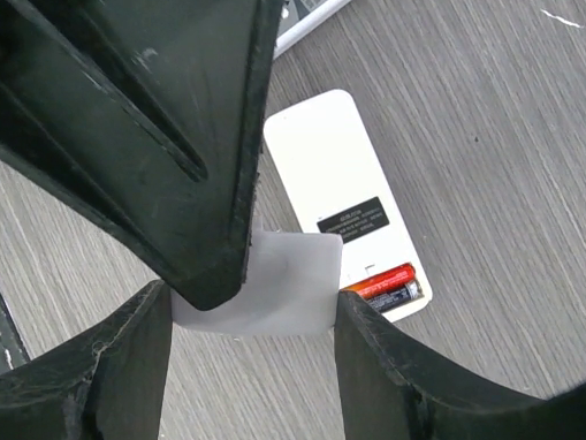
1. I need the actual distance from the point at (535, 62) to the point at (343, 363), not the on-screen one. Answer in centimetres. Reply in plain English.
A straight line from the point at (535, 62) to the point at (343, 363) would be 24.4 centimetres long.
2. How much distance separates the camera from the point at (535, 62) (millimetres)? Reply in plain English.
The point at (535, 62) has a depth from the camera of 298 millimetres.
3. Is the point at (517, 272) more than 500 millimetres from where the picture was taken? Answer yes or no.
No
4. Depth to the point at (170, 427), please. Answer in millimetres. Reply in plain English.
Measured from the camera, the point at (170, 427) is 295 millimetres away.
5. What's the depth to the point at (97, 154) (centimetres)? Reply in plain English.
In camera coordinates, the point at (97, 154) has a depth of 9.9 centimetres.
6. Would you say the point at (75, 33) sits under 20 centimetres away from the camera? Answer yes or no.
Yes
